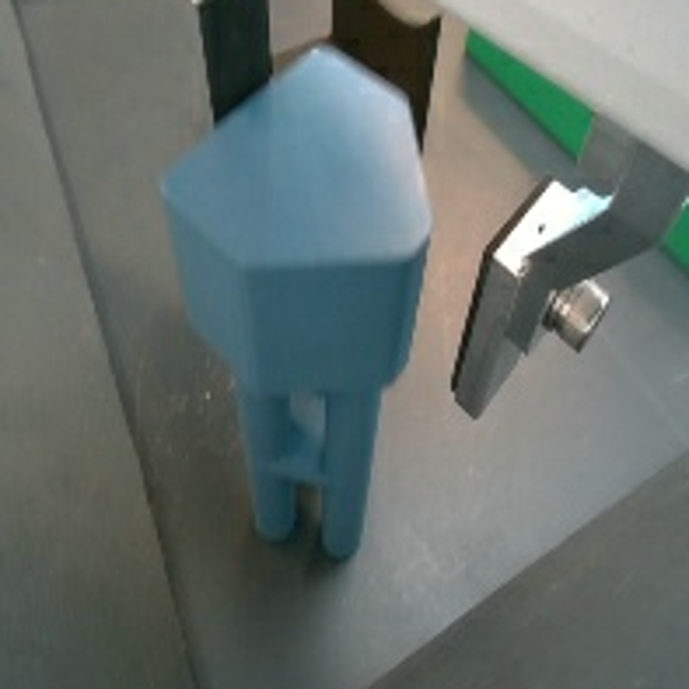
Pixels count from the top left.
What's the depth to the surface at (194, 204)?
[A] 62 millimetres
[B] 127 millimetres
B
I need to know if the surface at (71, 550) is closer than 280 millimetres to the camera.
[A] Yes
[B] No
A
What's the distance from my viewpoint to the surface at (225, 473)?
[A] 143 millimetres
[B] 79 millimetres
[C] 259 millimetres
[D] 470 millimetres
C
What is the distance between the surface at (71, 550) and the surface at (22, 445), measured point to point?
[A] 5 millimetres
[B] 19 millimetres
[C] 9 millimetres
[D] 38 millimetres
D
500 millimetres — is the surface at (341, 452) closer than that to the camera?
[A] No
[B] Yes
B
